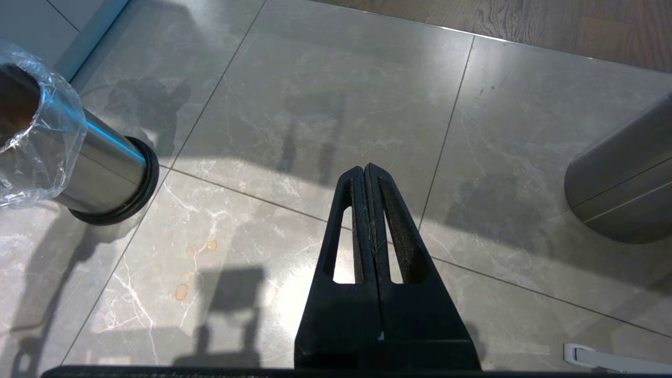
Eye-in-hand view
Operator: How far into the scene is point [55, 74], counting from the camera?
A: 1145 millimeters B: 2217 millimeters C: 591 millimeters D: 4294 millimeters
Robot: C
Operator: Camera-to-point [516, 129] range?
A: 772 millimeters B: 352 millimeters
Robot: A
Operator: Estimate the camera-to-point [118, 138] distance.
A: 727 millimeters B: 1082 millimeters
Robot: A
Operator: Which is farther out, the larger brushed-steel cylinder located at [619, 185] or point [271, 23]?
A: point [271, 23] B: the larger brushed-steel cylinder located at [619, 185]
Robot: A
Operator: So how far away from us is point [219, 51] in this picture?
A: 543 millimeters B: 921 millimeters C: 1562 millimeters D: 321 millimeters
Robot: B
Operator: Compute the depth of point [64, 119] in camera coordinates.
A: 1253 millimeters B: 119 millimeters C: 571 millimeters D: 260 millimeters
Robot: C
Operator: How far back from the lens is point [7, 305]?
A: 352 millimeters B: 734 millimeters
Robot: B
